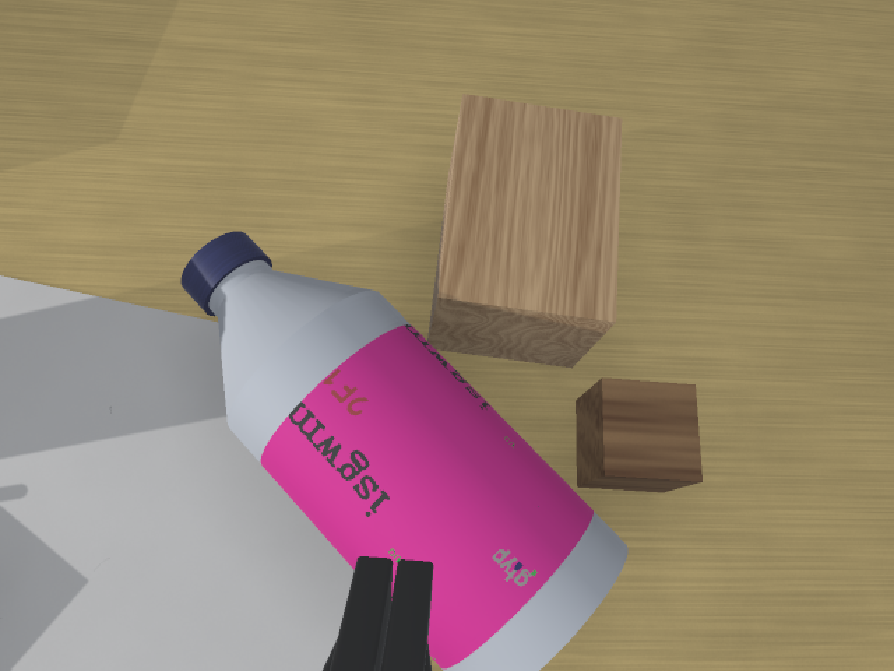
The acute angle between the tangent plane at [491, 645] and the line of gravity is 55 degrees.
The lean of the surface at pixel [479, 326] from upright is 0 degrees.
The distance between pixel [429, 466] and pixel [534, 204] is 10.5 cm.
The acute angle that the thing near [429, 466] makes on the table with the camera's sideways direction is 46 degrees.
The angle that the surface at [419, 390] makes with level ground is 25 degrees.
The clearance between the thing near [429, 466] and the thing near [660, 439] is 1.3 cm.
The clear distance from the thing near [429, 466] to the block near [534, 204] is 0.9 cm.
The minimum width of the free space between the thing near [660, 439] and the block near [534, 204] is 1.4 cm.
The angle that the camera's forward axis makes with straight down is 20 degrees.
